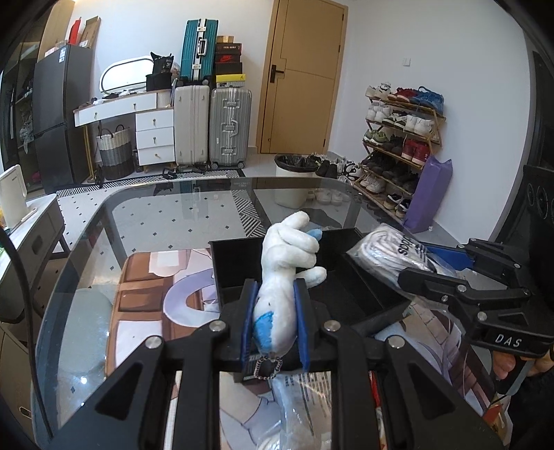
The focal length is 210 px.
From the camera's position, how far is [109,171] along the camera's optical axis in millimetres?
1434

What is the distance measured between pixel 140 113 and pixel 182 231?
1.635 meters

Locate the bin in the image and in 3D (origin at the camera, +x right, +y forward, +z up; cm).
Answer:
(346, 277), at (9.0, 25.5, -6.0)

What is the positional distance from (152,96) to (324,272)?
1.863m

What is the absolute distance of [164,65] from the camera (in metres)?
1.147

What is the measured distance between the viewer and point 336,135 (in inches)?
91.23

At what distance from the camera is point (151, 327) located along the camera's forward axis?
0.180 meters

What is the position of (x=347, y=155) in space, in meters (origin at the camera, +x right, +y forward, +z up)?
(0.811, 2.209, 0.848)

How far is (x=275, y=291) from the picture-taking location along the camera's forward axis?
0.330 feet

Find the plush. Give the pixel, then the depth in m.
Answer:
(287, 273), 0.113 m

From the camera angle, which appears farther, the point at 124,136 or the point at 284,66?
the point at 284,66

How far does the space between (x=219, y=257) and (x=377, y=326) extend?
6.63 inches

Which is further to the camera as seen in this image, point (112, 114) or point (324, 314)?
point (112, 114)

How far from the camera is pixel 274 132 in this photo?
87.70 inches

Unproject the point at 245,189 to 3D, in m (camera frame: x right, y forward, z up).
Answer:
(-0.074, 0.506, 0.099)

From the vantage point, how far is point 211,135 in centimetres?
161.3

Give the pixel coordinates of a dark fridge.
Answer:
(61, 114)

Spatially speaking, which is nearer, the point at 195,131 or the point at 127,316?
the point at 127,316

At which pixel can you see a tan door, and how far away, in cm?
(301, 77), 189.2 cm

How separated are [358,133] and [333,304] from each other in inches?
86.87

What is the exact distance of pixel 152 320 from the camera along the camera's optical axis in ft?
0.616
